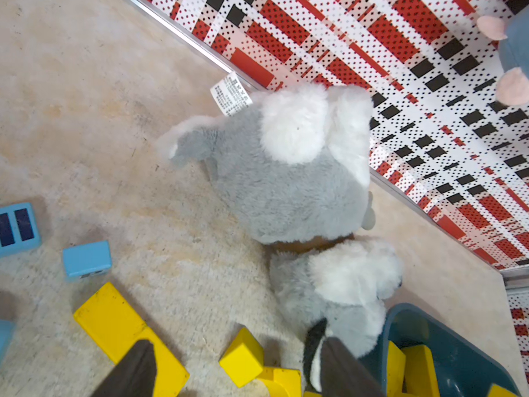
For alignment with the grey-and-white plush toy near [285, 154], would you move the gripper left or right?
Looks like right.

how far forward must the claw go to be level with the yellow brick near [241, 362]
About 0.095 metres, forward only.

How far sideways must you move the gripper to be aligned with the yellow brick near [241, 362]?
0.005 metres right to line up with the yellow brick near [241, 362].

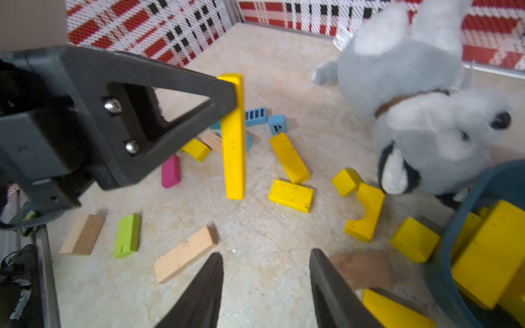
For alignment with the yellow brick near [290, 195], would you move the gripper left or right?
Looks like right.

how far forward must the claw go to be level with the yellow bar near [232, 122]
About 0.063 metres, forward only.

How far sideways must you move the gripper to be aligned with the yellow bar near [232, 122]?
0.023 metres left to line up with the yellow bar near [232, 122].

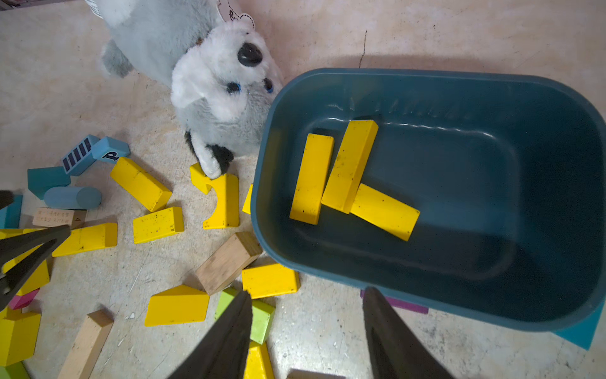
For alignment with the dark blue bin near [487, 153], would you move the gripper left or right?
Looks like right.

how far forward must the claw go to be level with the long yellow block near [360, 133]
About 0.155 metres, forward only.

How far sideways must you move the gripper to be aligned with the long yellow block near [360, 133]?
0.055 metres right to line up with the long yellow block near [360, 133].

